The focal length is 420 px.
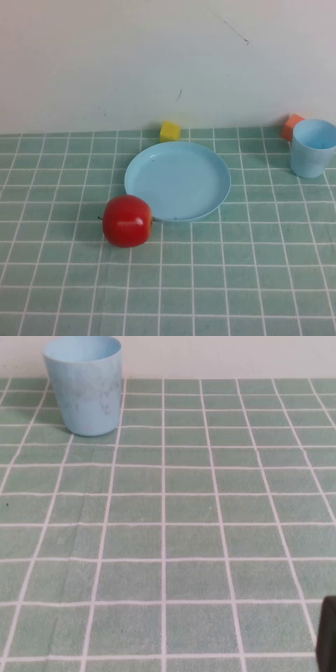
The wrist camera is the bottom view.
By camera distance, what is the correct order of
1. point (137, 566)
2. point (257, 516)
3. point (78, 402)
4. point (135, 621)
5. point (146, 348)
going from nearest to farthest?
1. point (135, 621)
2. point (137, 566)
3. point (257, 516)
4. point (78, 402)
5. point (146, 348)

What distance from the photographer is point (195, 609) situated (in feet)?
0.954

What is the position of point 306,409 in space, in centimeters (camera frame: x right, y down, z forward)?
(16.9, -11.6, 51.8)

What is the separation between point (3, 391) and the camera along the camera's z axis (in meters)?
0.528

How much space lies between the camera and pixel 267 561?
327 millimetres

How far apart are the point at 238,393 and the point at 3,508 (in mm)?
326

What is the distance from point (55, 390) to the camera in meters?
0.432

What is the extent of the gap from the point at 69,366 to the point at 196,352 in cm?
20.8

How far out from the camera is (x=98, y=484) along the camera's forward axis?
39.3cm

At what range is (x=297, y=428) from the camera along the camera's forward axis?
0.483 m

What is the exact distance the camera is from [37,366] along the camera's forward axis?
0.554m

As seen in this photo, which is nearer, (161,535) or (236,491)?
(161,535)

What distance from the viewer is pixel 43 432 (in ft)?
1.510

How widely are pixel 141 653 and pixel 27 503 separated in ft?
0.574

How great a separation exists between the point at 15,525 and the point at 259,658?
8.43 inches

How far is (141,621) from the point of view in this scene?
0.281 meters

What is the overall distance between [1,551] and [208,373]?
1.207 ft

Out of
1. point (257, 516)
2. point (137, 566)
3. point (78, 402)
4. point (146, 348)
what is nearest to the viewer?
point (137, 566)

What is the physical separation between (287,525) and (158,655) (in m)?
0.163

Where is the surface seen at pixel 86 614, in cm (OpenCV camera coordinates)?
(-5.4, 7.4, 28.4)

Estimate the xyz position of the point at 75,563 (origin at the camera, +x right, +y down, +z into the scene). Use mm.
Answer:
(-69, 45, 318)

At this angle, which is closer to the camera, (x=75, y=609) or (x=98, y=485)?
(x=75, y=609)

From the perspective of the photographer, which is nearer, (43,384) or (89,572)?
(89,572)
